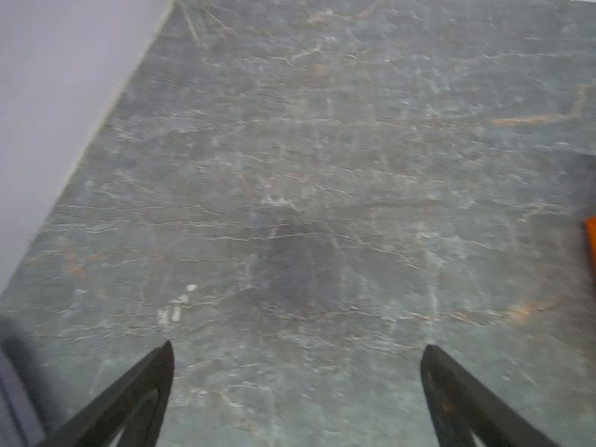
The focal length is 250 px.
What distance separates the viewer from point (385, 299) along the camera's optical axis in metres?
0.20

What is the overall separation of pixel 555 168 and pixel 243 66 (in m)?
0.33

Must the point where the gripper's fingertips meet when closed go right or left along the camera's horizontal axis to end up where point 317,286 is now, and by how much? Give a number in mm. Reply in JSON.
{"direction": "right", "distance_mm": 19}

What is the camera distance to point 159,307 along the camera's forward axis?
20.1 cm

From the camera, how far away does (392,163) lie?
9.43 inches

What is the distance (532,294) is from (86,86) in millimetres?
452

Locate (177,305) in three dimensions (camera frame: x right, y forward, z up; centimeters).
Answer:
(-9.7, 20.2, -6.2)

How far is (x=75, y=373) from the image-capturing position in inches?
7.37

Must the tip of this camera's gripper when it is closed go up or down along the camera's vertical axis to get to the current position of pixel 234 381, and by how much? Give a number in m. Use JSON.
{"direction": "down", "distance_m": 0.057}

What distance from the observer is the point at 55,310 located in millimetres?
203

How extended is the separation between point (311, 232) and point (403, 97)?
17.0 centimetres

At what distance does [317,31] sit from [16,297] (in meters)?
0.39

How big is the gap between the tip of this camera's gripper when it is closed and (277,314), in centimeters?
10.5

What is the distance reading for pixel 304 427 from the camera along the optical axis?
0.566ft

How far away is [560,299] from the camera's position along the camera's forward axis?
195 mm

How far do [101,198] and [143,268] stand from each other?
8.6 centimetres

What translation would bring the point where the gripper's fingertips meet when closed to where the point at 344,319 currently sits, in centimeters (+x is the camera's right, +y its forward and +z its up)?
(3.9, 10.0, -1.9)

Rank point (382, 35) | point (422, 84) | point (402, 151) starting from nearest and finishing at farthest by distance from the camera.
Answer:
1. point (402, 151)
2. point (422, 84)
3. point (382, 35)

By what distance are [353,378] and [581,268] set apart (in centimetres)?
19.5

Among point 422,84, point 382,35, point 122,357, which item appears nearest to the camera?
point 122,357

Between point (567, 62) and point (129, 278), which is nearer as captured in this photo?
point (129, 278)

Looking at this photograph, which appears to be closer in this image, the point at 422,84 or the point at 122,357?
the point at 122,357

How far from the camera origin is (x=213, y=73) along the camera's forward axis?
0.946ft

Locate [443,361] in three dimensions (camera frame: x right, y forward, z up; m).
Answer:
(0.050, 0.089, -0.044)

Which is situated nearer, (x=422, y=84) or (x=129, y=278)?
(x=129, y=278)

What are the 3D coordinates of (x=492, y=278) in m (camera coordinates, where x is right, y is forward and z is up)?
(0.152, 0.202, -0.040)

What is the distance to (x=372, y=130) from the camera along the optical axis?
25.3cm
